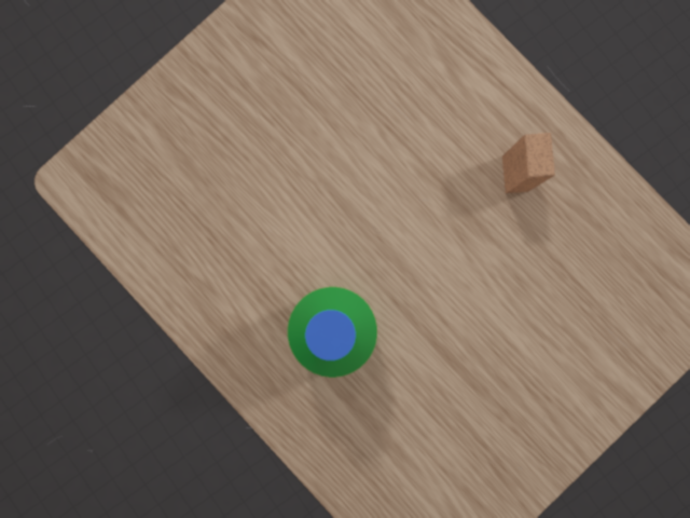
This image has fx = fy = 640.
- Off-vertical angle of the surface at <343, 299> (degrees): 32
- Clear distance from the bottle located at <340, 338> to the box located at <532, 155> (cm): 14.8
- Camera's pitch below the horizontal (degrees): 86
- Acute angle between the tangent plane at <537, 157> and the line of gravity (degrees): 90
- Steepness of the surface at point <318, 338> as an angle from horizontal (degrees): 0
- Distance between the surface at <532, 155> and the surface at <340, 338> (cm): 20.0
